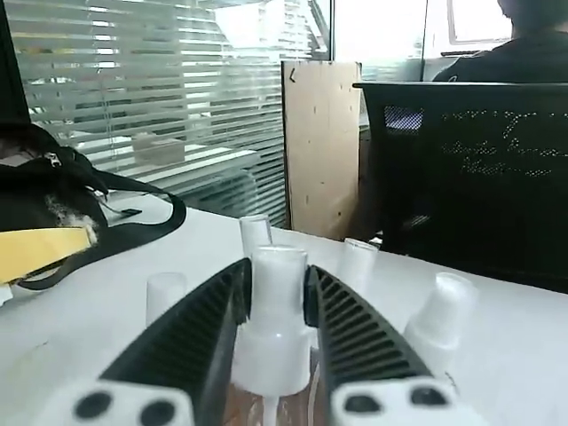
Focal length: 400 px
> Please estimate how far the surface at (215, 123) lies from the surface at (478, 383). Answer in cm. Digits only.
85.9
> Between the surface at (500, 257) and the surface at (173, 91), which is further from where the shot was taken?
surface at (173, 91)
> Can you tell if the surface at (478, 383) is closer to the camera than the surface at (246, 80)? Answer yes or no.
yes
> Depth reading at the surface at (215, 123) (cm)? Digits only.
102.9
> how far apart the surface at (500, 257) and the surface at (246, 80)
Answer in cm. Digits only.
79.0
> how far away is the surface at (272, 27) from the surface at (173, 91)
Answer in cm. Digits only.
37.7
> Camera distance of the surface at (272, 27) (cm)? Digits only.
112.1
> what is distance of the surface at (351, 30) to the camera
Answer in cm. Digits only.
134.3
